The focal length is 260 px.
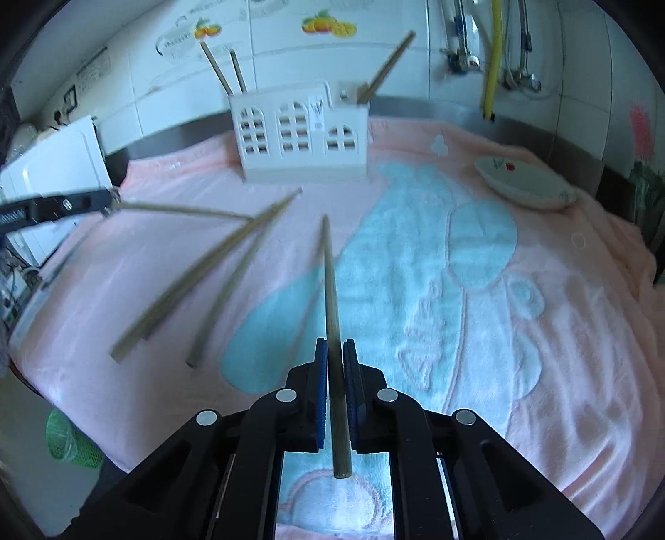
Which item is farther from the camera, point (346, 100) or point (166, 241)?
point (346, 100)

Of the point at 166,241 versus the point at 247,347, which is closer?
the point at 247,347

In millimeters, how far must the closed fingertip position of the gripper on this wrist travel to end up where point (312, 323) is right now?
43

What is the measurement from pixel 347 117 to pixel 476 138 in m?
0.269

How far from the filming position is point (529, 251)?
0.208 metres

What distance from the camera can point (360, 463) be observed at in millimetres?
102

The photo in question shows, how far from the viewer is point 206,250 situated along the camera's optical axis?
23.6cm

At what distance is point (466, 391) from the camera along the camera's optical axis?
124mm

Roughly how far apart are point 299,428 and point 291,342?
97 millimetres

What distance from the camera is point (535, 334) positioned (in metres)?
0.142

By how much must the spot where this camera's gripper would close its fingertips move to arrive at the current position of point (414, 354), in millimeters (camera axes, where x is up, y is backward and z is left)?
(-8, -18, -50)

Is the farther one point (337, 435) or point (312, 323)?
point (312, 323)

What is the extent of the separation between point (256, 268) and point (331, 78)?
15.80 inches

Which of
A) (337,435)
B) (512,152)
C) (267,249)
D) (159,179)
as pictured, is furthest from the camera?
(159,179)

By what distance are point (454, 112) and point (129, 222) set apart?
60.5cm

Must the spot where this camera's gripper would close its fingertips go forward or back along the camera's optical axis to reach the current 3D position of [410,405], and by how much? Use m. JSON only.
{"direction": "back", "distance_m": 0.059}

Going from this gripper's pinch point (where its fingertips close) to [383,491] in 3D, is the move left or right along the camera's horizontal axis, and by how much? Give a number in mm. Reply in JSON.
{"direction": "right", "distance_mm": 24}

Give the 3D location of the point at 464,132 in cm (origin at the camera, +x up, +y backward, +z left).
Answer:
(27.8, -36.6, -24.7)

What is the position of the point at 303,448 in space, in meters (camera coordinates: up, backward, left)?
(-0.048, -0.062, 0.008)

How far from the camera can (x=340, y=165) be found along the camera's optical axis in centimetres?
32.4

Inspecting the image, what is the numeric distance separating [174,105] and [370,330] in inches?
24.15

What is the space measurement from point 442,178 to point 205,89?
1.630ft

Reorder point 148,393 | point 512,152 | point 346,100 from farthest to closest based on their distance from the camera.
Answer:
1. point 512,152
2. point 346,100
3. point 148,393

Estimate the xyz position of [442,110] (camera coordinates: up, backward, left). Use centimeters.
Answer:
(31.7, -35.9, -20.4)

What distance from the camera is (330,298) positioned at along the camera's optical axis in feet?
0.514

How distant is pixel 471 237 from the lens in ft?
0.754

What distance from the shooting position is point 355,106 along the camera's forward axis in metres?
0.264
